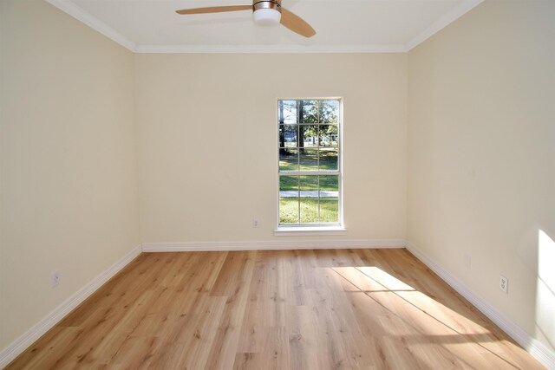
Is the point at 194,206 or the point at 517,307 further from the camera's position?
the point at 194,206

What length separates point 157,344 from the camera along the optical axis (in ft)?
7.67

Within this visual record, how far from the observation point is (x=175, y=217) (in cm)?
439

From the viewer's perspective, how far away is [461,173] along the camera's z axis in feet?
10.1

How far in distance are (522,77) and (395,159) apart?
83.8 inches

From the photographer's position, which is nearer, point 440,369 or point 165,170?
point 440,369

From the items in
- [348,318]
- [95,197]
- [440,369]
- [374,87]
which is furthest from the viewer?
[374,87]

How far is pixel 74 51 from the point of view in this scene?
2959 mm

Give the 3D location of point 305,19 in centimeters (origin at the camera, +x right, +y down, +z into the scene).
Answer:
(28, -164, 331)

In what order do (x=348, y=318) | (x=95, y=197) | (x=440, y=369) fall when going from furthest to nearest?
1. (x=95, y=197)
2. (x=348, y=318)
3. (x=440, y=369)

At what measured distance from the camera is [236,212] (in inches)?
174

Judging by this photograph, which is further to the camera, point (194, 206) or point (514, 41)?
point (194, 206)

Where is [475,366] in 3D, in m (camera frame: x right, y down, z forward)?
(1.22, 1.12, 2.06)

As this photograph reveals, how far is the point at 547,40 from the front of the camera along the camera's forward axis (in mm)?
2070

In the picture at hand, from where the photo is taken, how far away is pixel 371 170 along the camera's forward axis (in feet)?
14.4

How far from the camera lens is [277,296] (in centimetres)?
307

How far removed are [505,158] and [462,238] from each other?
0.94m

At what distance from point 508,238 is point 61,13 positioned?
3972 millimetres

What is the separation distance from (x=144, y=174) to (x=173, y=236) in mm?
900

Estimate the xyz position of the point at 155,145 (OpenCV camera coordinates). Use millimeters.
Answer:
(-1567, -513, 4297)

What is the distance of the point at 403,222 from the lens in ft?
14.6

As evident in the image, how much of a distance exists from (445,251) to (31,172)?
3.73 meters

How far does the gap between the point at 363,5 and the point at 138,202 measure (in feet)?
11.3
